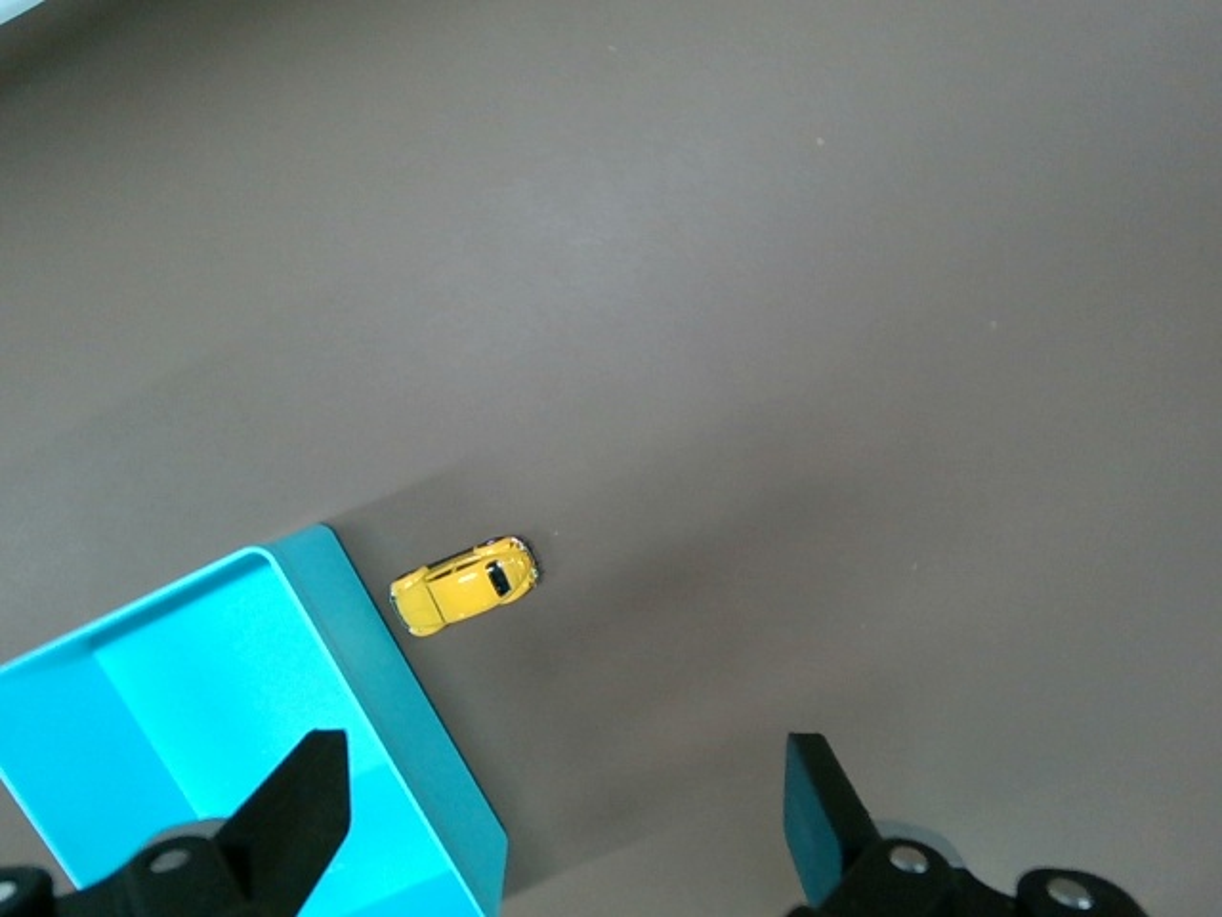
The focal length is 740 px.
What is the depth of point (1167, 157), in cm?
49.1
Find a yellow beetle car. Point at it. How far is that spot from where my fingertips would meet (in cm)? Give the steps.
Where the fingertips would meet: at (570, 746), depth ~ 16.4 cm
Yellow beetle car: at (485, 577), depth ~ 52.4 cm
Ahead = object depth - fingertip depth = 52.4 - 16.4 = 36.0 cm
Right of the fingertips ~ -8.2 cm
Down from the fingertips ~ 1.6 cm
Straight-line distance = sqrt(ahead**2 + right**2 + down**2) = sqrt(36.0**2 + (-8.2)**2 + 1.6**2) = 37.0 cm
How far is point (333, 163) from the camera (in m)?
0.50
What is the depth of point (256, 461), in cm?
54.2
